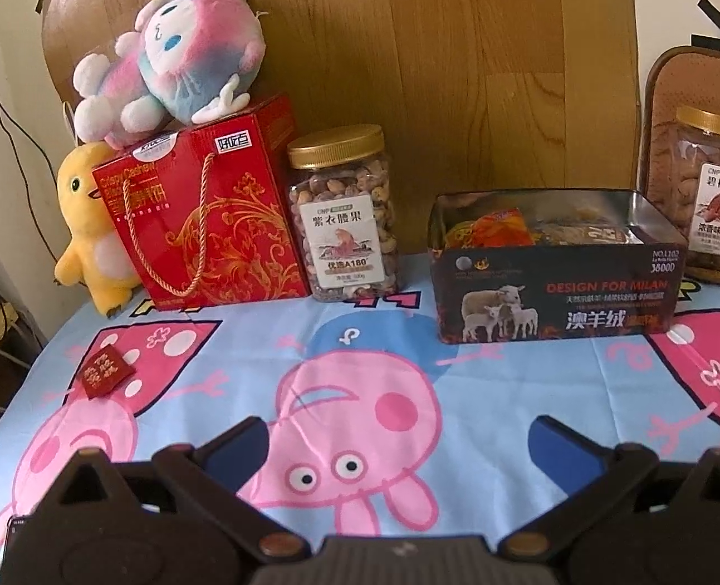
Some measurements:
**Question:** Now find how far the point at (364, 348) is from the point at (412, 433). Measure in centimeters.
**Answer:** 9.5cm

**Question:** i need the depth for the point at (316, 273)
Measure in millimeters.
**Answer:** 379mm

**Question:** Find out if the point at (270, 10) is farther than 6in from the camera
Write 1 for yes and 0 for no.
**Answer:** 1

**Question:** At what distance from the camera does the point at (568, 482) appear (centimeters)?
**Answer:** 9.9cm

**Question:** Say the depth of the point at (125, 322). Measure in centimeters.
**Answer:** 45.4cm

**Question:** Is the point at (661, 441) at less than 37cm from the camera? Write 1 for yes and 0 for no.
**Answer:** 1

